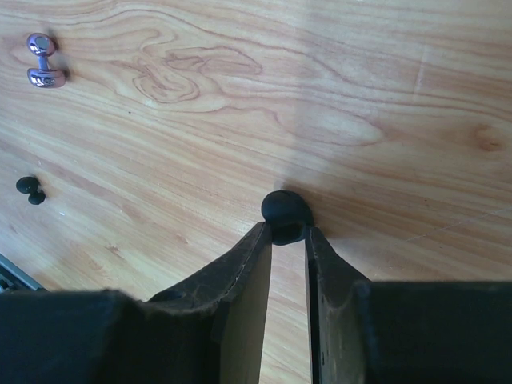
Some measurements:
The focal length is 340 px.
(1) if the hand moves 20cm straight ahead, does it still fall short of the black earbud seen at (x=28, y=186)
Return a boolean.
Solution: False
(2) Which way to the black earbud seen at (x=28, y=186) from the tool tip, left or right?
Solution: left
